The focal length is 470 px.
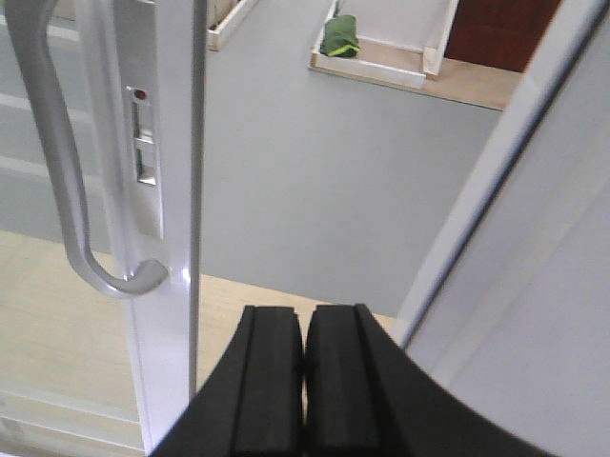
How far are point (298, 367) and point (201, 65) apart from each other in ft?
0.95

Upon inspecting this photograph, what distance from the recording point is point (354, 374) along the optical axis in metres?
0.09

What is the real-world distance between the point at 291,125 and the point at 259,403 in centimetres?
216.2

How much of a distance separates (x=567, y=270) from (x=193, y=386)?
47.7cm

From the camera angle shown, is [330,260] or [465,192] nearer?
[465,192]

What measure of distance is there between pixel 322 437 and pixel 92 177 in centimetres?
39.3

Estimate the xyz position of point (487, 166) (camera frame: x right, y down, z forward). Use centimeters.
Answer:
(16.4, -4.2, 42.1)

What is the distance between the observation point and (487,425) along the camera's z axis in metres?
0.07

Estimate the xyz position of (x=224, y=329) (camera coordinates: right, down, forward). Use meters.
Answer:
(-0.227, 0.337, 1.361)

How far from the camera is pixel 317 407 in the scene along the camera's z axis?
0.268 feet

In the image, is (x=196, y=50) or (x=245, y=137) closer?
(x=196, y=50)

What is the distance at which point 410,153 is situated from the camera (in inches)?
85.91

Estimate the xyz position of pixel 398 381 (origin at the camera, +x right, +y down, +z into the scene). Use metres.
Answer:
(0.017, 0.029, 0.083)

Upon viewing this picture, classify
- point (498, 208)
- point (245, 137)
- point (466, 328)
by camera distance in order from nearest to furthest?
point (498, 208)
point (466, 328)
point (245, 137)

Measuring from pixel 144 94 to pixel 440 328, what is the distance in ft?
1.19

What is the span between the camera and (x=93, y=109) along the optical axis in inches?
13.93

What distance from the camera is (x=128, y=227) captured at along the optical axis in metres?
0.43

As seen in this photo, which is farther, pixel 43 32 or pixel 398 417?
pixel 43 32

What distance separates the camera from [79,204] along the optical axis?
1.175 ft

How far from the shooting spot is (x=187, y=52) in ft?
1.05

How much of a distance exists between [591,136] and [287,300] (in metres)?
1.24

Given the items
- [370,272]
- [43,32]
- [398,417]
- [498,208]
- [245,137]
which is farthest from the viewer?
[245,137]

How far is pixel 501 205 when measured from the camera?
38.6 cm
